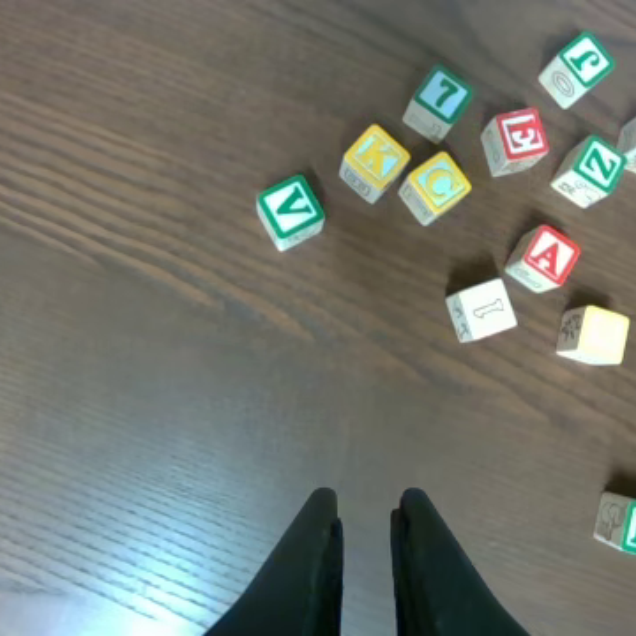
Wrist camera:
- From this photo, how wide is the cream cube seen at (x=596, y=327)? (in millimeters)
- ~38 mm
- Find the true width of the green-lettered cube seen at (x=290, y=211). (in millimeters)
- ~33 mm
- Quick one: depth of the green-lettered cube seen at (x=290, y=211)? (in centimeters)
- ~33.1 cm
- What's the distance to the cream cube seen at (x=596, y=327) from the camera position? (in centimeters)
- ~35.1 cm
